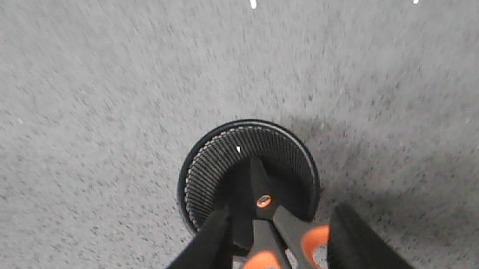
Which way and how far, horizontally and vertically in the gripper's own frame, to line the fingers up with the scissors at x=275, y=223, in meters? left by 0.003 m / down by 0.068 m
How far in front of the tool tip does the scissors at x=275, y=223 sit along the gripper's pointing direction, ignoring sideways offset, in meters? about 0.111 m
